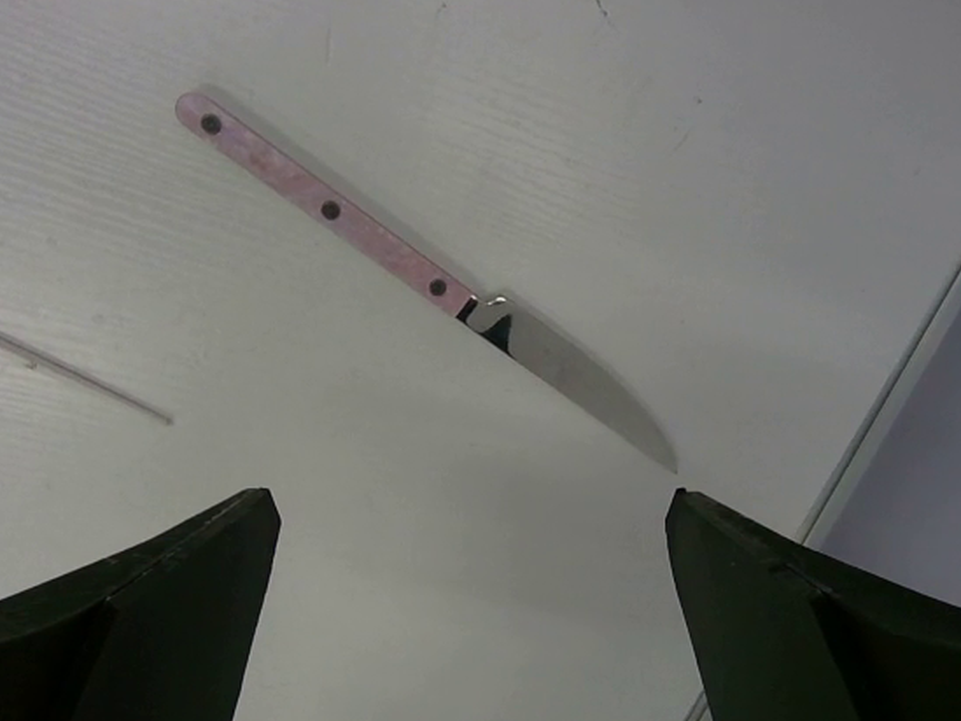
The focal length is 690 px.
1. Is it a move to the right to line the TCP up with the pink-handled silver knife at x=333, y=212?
no
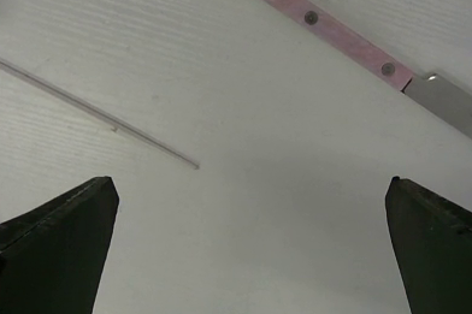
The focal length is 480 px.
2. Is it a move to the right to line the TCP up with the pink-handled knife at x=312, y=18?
yes
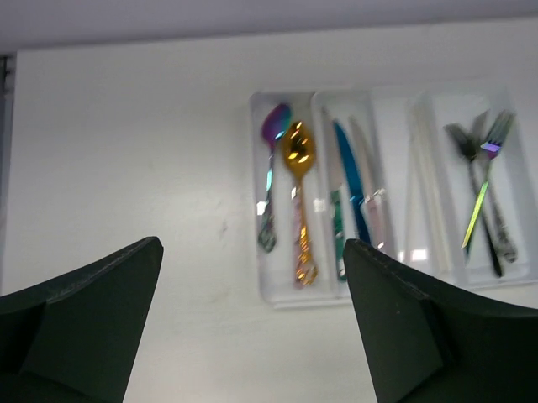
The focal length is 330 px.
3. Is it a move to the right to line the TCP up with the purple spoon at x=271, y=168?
yes
